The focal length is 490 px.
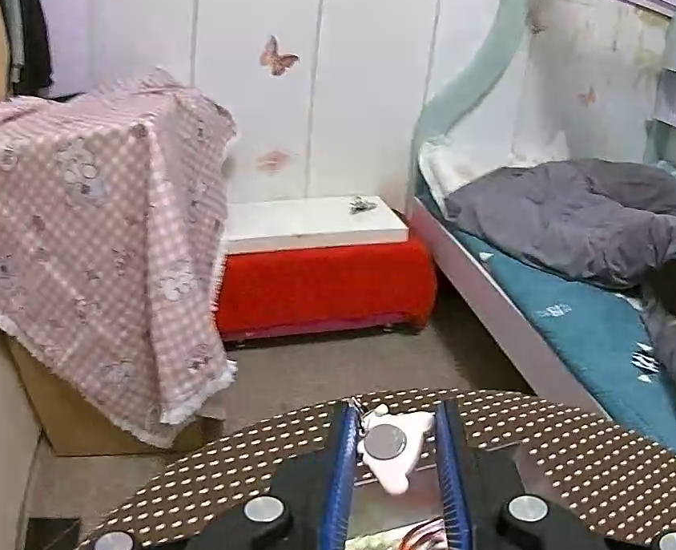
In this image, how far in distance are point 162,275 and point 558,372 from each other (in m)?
0.821

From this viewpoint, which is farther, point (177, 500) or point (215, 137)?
point (215, 137)

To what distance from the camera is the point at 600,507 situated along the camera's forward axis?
304mm

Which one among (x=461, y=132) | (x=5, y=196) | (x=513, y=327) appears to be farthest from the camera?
(x=461, y=132)

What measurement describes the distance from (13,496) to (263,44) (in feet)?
4.728

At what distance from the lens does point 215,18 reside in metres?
1.365

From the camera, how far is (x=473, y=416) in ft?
1.292

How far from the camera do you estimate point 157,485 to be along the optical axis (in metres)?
0.324

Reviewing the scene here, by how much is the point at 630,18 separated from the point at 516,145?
0.783 metres

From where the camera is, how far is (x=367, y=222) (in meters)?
1.542

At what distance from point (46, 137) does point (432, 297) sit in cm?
124.2

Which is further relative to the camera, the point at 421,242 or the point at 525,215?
the point at 421,242

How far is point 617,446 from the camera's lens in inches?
14.01

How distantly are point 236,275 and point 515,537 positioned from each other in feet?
4.568

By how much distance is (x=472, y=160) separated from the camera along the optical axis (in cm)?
165.8

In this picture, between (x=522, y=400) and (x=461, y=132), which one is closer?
(x=522, y=400)

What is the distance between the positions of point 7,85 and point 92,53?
1.375 feet

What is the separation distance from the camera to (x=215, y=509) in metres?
0.309

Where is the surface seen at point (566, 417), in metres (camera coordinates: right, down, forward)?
(0.199, 0.125, 0.389)

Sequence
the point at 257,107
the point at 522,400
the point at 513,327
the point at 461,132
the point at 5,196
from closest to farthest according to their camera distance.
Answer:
the point at 522,400 < the point at 5,196 < the point at 513,327 < the point at 257,107 < the point at 461,132

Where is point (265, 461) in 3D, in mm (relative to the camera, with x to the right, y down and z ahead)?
(-57, 139, 353)

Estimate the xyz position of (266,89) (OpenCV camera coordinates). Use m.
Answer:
(-0.241, -0.598, 1.518)

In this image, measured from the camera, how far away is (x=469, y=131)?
1.706m
